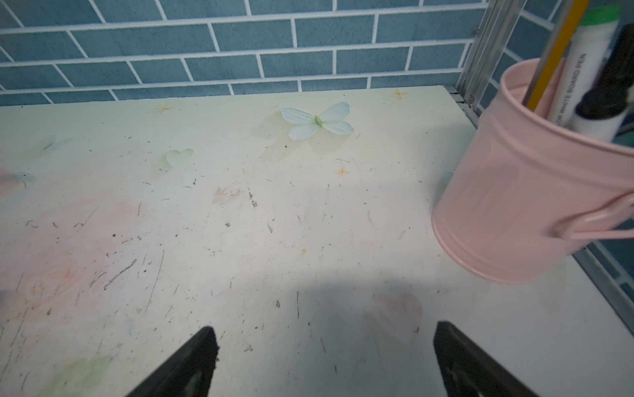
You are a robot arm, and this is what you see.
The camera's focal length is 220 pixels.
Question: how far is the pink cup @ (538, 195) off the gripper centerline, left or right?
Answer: 11 centimetres to the right, roughly.

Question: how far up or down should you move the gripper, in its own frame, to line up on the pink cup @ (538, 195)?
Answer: Shift 4 centimetres up.

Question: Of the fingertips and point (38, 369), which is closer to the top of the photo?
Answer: The fingertips are nearer the top of the photo than point (38, 369).

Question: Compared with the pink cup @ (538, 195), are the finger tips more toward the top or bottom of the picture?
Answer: The finger tips are closer to the bottom edge than the pink cup @ (538, 195).

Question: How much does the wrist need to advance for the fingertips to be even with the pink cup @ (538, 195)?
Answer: Still 5 centimetres.

